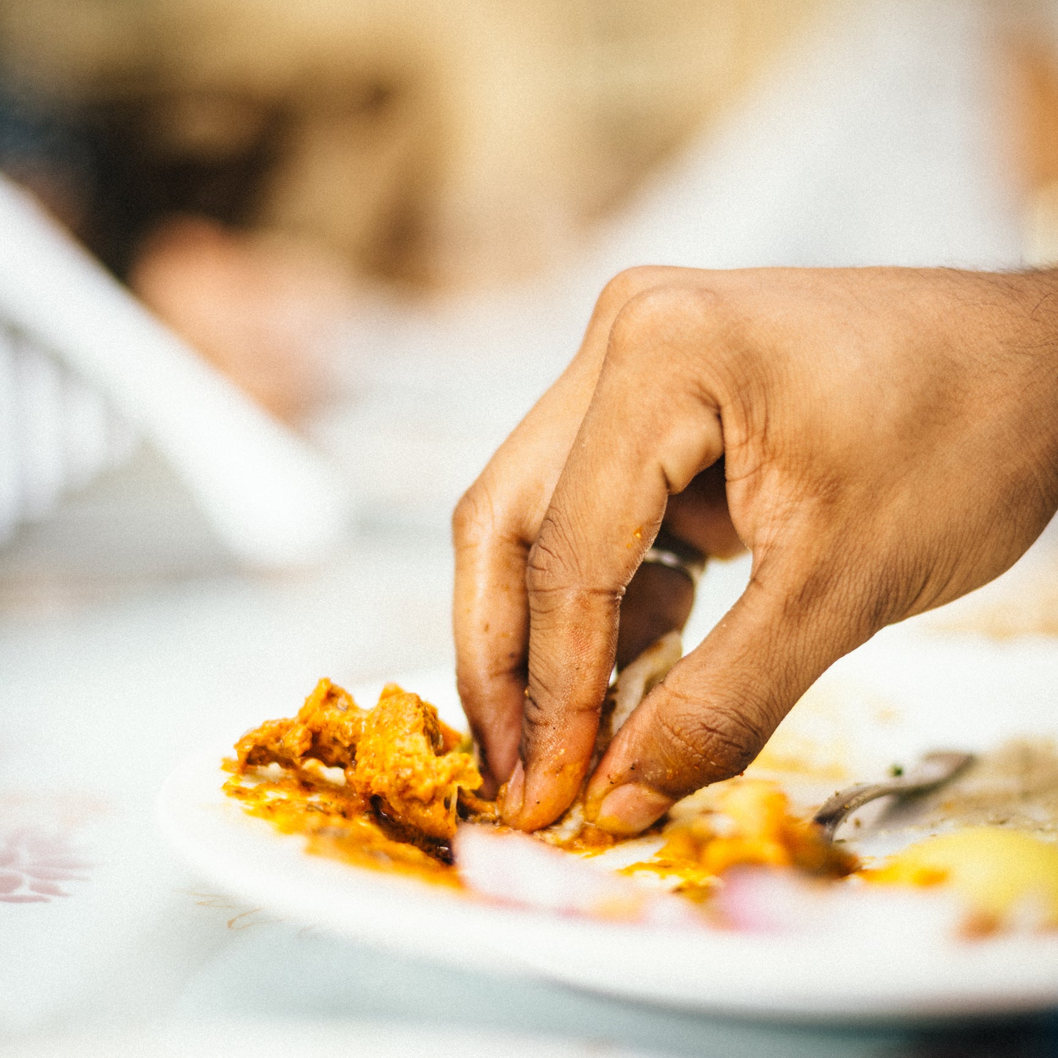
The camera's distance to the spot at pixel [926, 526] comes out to 216 millimeters.
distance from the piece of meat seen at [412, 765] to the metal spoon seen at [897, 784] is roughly 83 millimeters
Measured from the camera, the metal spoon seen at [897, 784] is 232 millimeters away.
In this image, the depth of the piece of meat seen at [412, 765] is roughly 210 millimeters.
